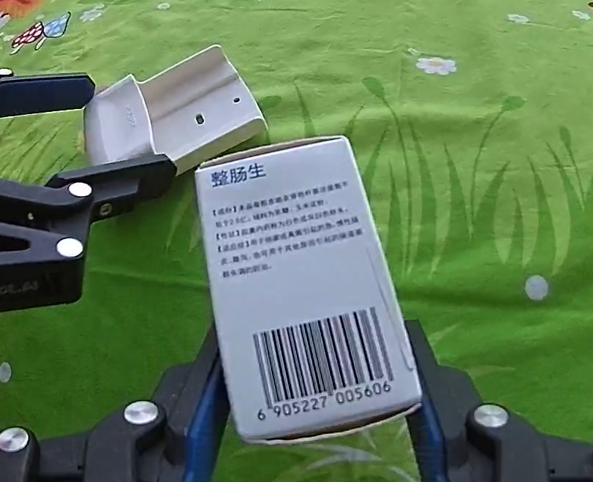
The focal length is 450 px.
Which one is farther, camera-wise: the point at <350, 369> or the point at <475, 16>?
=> the point at <475, 16>
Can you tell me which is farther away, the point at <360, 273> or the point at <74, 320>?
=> the point at <74, 320>
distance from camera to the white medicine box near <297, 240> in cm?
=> around 10.1 centimetres
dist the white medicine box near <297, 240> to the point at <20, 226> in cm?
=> around 8.8 centimetres
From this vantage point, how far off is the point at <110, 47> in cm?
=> around 26.2 centimetres
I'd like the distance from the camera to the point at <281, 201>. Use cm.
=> around 10.5 centimetres
